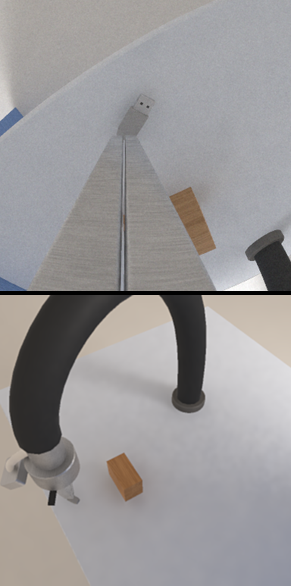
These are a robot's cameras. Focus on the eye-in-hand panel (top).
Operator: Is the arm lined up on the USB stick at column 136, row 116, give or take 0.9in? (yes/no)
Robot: Yes.
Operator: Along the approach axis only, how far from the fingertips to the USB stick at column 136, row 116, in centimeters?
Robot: 2.8cm.
